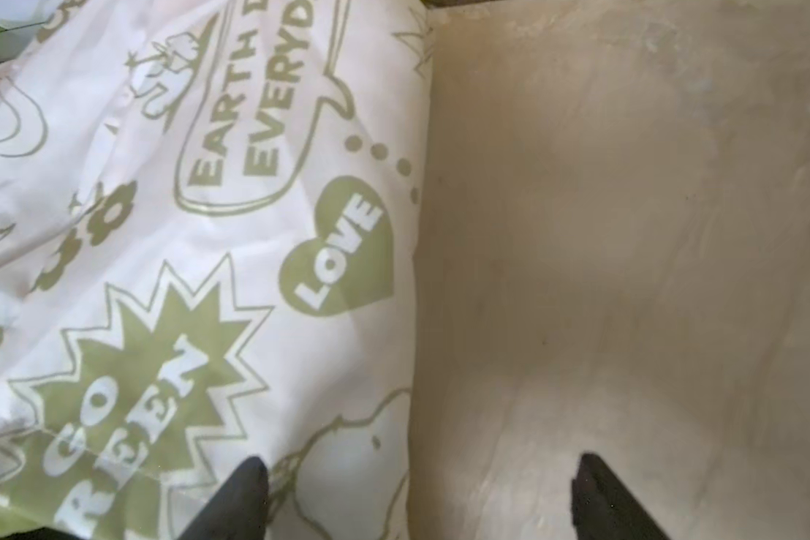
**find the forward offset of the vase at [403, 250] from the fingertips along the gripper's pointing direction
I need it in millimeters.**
I don't see any vase in this image.

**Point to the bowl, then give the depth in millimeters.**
This photo doesn't show any bowl.

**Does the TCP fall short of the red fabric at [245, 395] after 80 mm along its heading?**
The camera can't see the red fabric from here.

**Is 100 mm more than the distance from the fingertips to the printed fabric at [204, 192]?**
Yes

